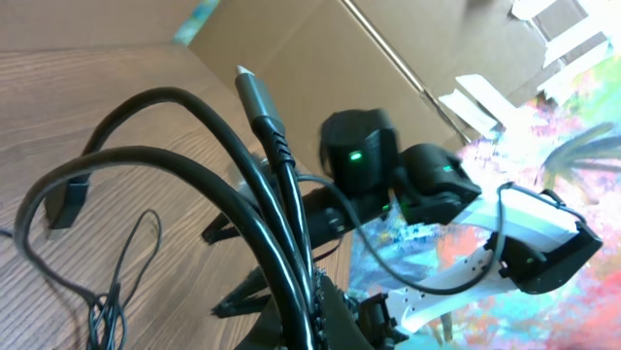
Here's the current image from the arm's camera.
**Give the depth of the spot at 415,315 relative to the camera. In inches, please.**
19.7 inches

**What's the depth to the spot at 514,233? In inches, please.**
15.2 inches

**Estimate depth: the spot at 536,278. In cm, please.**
41.2 centimetres

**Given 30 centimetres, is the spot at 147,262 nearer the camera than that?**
no

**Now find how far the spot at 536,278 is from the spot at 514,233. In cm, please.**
8.2 centimetres

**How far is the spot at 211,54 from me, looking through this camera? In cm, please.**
98.2 centimetres

